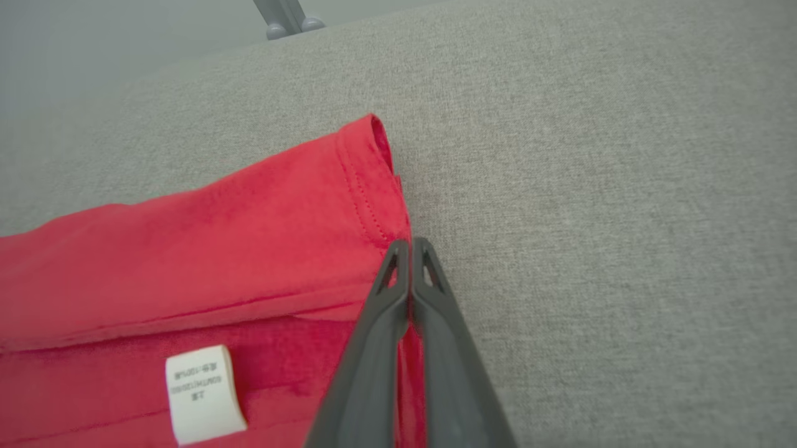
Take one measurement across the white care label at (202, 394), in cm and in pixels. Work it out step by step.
Physical size ≈ 2.4 cm
Opposite edges: (169, 403), (234, 387)
Apparent size = √((234 - 169)² + (403 - 387)²) = 67 px
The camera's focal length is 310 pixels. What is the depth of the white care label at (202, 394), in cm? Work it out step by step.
Depth = focal length × physical size / apparent size = 310 × 2.4 / 67 = 11.1 cm
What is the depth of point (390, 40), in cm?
21.4
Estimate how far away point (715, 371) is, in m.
0.097
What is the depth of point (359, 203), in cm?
11.6
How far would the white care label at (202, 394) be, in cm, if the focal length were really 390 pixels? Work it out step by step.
Depth = focal length × physical size / apparent size = 390 × 2.4 / 67 = 14.0 cm
